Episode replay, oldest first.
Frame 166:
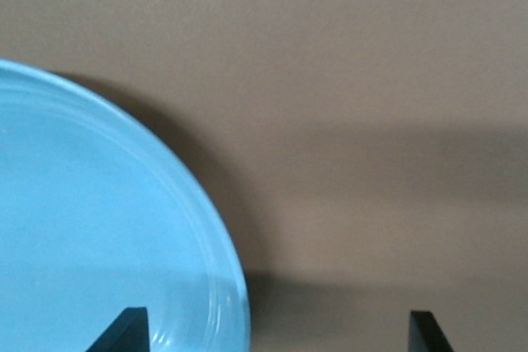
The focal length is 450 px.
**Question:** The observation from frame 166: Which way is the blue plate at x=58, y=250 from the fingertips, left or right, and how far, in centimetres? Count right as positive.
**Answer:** -9.7

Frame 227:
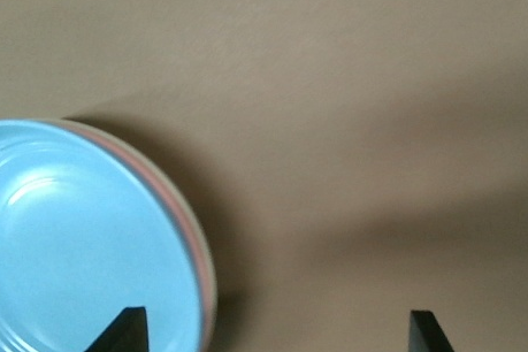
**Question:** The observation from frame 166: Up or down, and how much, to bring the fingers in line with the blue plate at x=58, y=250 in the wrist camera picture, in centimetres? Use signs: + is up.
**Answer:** 1.8

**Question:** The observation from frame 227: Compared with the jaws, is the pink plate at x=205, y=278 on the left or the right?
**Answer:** left

